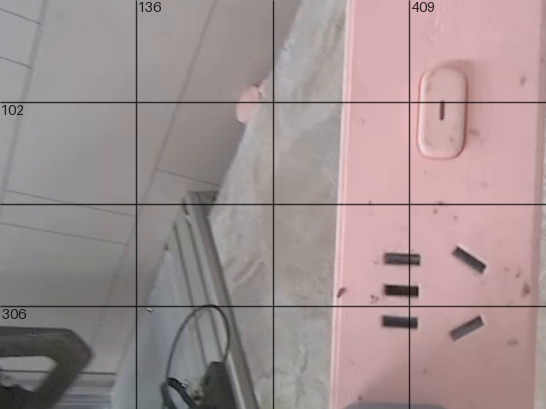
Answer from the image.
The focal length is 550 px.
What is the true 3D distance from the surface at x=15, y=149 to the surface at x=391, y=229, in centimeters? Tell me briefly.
Around 54.5 centimeters.
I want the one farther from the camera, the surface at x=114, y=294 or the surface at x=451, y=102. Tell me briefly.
The surface at x=114, y=294 is further.
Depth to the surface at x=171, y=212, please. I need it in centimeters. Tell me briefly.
I'd estimate 66.2 centimeters.
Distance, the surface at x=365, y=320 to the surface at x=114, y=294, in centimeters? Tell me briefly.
approx 64.7 centimeters
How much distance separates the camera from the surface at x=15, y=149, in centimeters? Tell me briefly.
58.5 centimeters.
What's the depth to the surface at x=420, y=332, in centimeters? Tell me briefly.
About 10.2 centimeters.
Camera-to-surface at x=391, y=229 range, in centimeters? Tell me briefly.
Estimated at 10.4 centimeters.
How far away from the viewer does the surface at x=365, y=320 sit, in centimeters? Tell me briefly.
Roughly 10.5 centimeters from the viewpoint.
